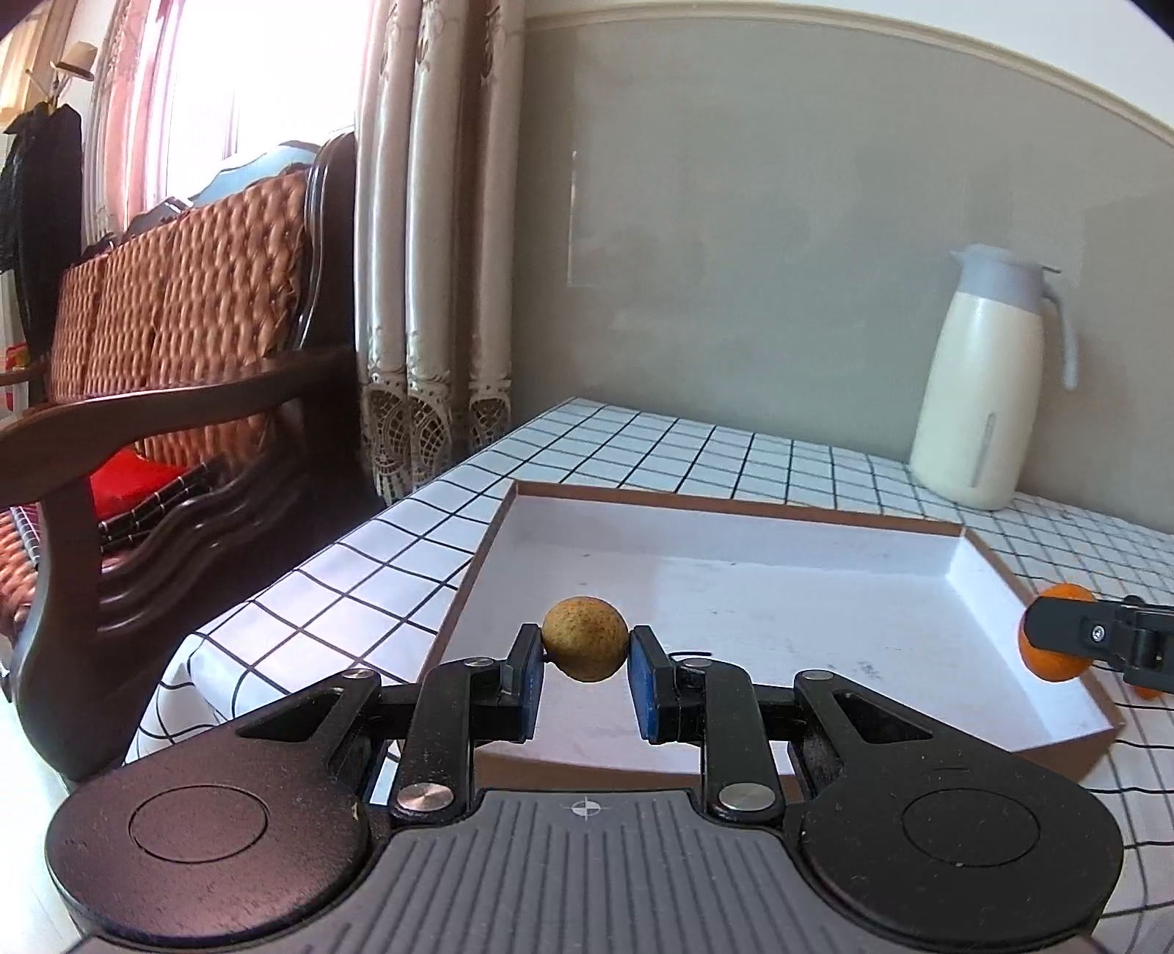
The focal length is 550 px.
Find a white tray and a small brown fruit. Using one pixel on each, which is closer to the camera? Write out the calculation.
White tray: pixel (987, 569), depth: about 30.0 cm
Small brown fruit: pixel (585, 637), depth: about 13.6 cm
Compare the depths: 13.6 < 30.0
Closer: small brown fruit
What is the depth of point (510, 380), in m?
0.750
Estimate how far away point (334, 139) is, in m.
0.590
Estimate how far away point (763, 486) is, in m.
0.492
